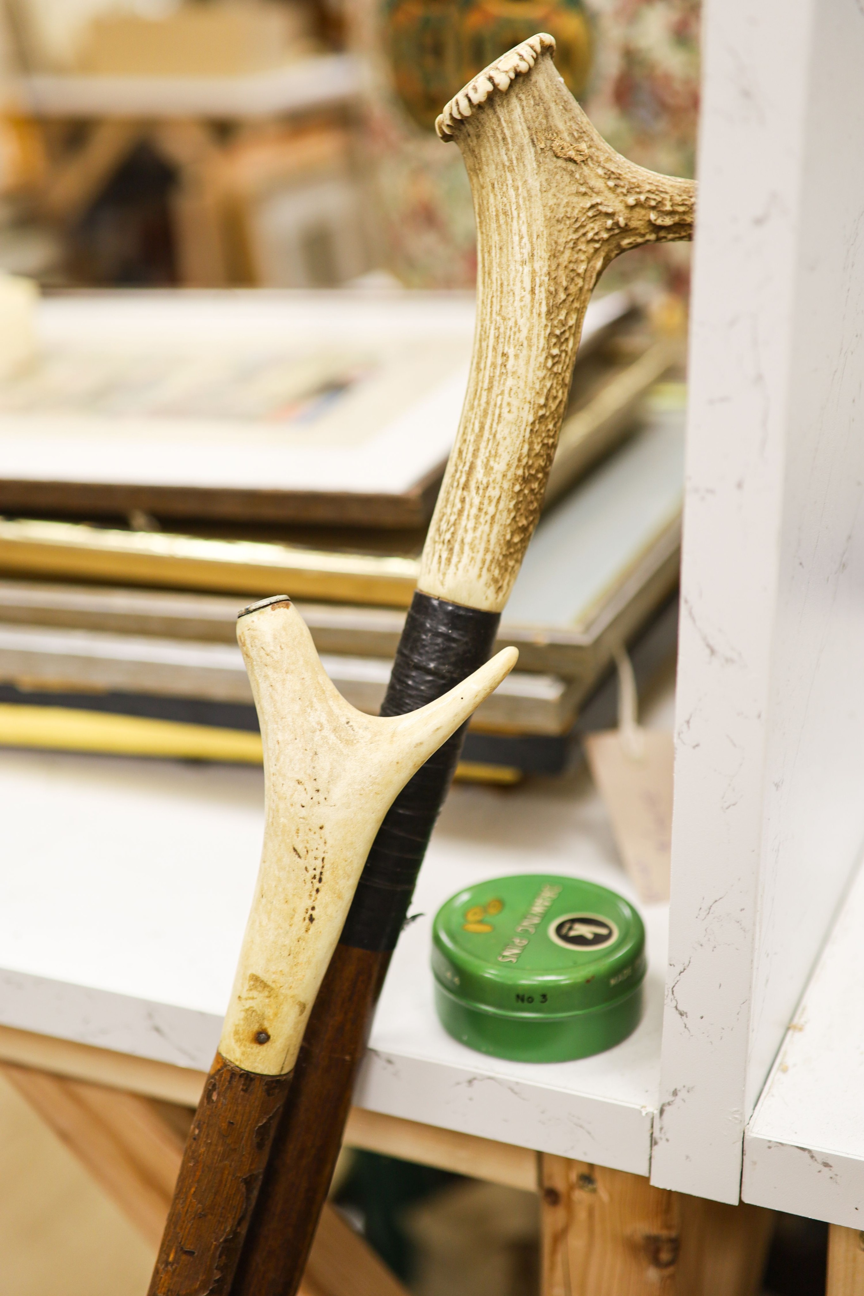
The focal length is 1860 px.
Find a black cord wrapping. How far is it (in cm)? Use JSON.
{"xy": [421, 800], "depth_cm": 56.6}
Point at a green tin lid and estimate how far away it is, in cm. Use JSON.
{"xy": [538, 967], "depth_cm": 60.0}
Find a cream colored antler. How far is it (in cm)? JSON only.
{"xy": [530, 302], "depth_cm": 54.1}
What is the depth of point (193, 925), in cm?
70.3
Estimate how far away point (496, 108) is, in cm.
52.5
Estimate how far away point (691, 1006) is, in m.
0.540
